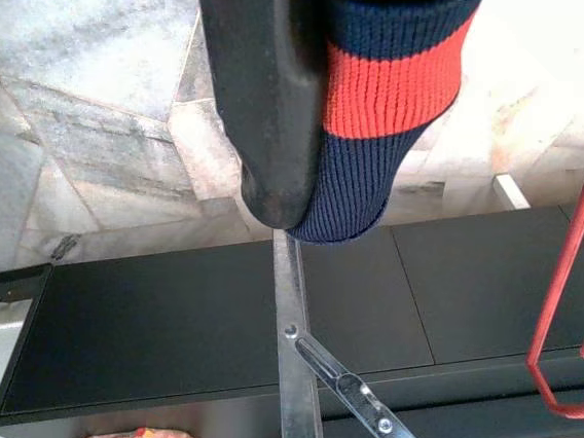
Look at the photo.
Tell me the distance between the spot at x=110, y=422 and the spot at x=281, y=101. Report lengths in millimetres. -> 760 mm.
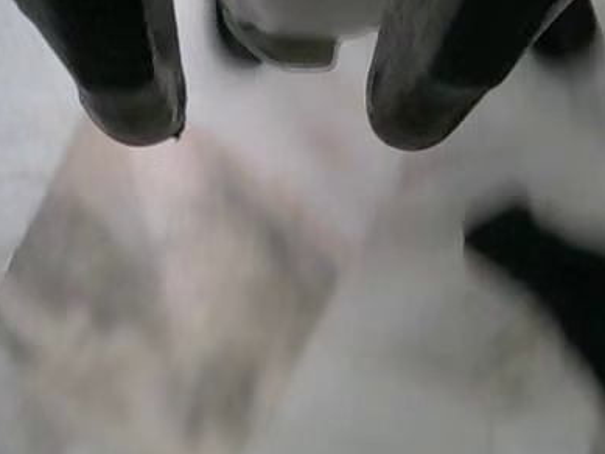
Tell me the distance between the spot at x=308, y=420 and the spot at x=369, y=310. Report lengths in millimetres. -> 132 mm.
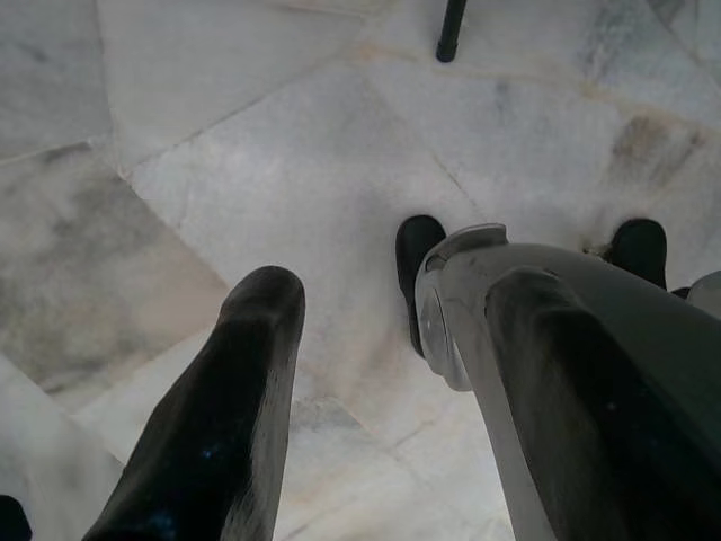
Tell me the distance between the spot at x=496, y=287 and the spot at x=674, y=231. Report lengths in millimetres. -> 607 mm.
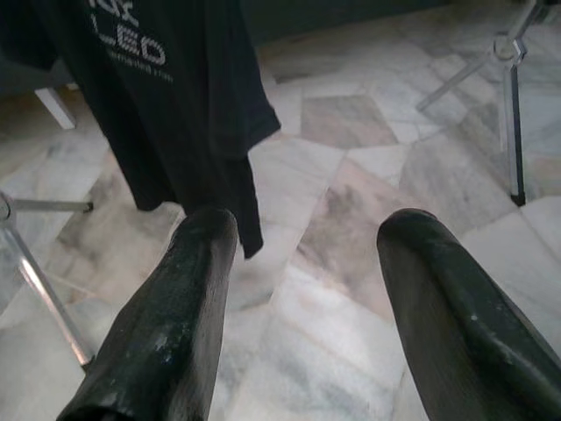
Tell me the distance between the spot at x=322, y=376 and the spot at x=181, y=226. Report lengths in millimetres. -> 677 mm.
